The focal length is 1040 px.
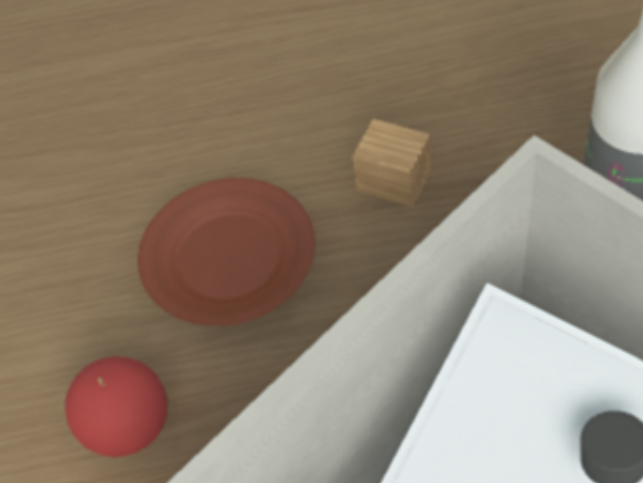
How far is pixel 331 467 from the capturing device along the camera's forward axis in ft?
2.54

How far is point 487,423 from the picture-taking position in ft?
2.32

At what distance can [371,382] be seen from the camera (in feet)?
2.43

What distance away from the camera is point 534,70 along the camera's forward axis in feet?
3.52

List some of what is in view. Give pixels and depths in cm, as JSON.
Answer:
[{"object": "block", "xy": [392, 162], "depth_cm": 95.6}]

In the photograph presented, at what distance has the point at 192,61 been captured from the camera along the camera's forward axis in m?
1.14
